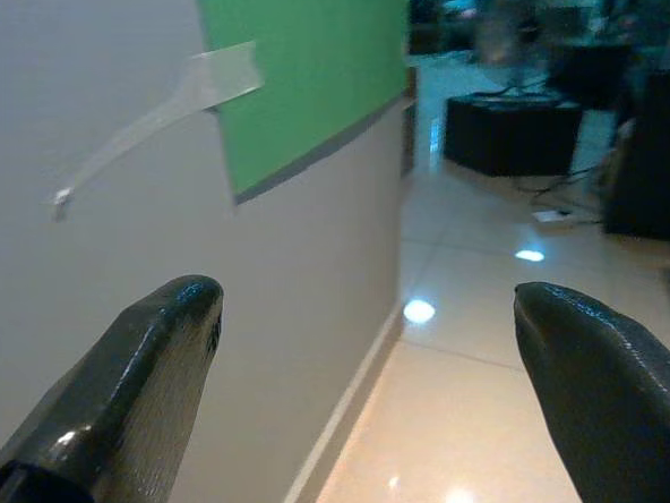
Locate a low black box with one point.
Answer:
[510, 129]

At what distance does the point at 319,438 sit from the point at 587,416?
83.3cm

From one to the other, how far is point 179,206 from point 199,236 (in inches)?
1.63

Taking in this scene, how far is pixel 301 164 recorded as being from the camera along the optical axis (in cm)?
59.6

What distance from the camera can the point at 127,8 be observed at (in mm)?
332

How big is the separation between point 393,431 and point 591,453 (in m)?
0.911

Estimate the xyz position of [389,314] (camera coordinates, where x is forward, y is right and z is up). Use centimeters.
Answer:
(109.7, 13.2, -15.3)

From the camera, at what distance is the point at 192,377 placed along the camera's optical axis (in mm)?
85

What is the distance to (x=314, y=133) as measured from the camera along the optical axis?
0.605 m

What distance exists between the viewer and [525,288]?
9.6 cm

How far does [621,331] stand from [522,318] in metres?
0.026

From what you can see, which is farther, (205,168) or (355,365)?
(355,365)

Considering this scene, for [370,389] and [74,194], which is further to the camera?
[370,389]

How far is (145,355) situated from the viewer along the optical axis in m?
0.067

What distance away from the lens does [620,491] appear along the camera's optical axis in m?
0.067

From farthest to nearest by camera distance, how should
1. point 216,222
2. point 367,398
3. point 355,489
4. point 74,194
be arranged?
point 367,398
point 355,489
point 216,222
point 74,194

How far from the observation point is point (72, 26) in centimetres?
29.9

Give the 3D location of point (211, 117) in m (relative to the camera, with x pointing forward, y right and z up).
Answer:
(0.428, -0.115, 0.124)
